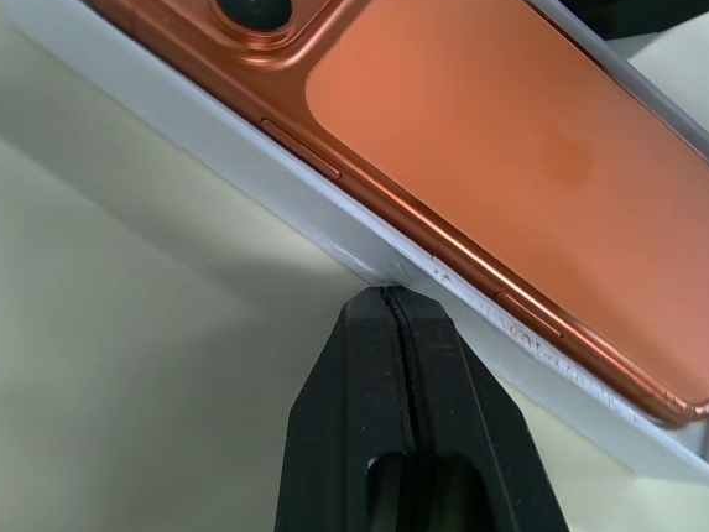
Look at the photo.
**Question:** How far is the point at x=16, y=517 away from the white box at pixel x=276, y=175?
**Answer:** Best guess: 6.7 centimeters.

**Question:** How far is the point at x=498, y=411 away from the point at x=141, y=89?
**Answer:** Best guess: 7.8 centimeters.

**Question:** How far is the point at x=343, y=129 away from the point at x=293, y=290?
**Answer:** Best guess: 3.3 centimeters.

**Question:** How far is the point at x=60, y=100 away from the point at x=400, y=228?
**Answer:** Best guess: 6.7 centimeters.

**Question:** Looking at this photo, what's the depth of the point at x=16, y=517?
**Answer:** That's 7.2 centimeters.

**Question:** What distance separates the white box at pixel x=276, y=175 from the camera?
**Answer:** I'd estimate 8.5 centimeters.

